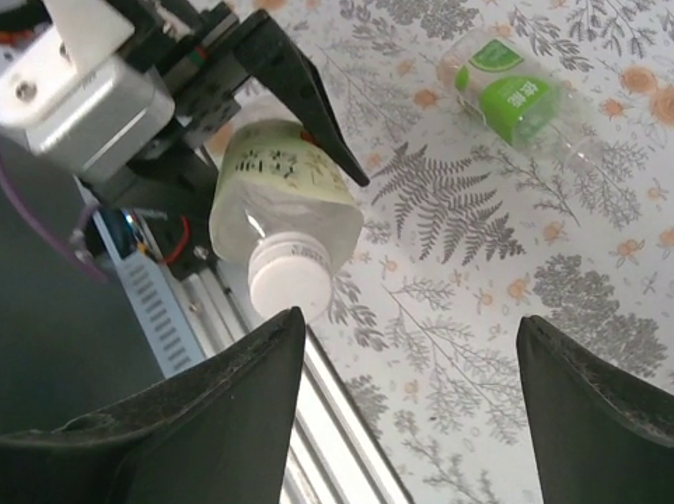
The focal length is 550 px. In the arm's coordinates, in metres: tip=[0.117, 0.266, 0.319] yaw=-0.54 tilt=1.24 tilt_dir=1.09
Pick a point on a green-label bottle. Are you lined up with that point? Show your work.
Green-label bottle: at (514, 93)
Going straight down, the gripper lands at: (480, 414)
Offset right in the image: about 0.040 m
Offset up in the image: about 0.254 m
Image right, in the arm's axes = (cos(yaw), sin(yaw)) = (cos(-0.54), sin(-0.54)) = (0.858, -0.514)
Image up, in the arm's axes = (-sin(yaw), cos(yaw)) = (0.514, 0.858)
Move = offset right * image right + offset up * image up = 0.040 * (0.858, -0.514) + 0.254 * (0.514, 0.858) = (0.165, 0.197) m
Target = tip + move = (0.117, 0.266) + (0.165, 0.197) = (0.282, 0.463) m
Length of the move = sqrt(0.165^2 + 0.197^2) = 0.257 m
Lined up (within 0.02 m)? 0.257 >= 0.02, so no
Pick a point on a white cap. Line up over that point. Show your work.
White cap: at (290, 289)
Going straight down, the gripper lands at: (480, 414)
Offset right in the image: about -0.049 m
Offset up in the image: about 0.022 m
Image right, in the arm's axes = (cos(yaw), sin(yaw)) = (cos(-0.54), sin(-0.54)) = (0.858, -0.514)
Image up, in the arm's axes = (-sin(yaw), cos(yaw)) = (0.514, 0.858)
Move = offset right * image right + offset up * image up = -0.049 * (0.858, -0.514) + 0.022 * (0.514, 0.858) = (-0.031, 0.044) m
Target = tip + move = (0.117, 0.266) + (-0.031, 0.044) = (0.086, 0.310) m
Length of the move = sqrt((-0.031)^2 + 0.044^2) = 0.054 m
Lined up before the move (within 0.02 m)? 0.054 >= 0.02, so no
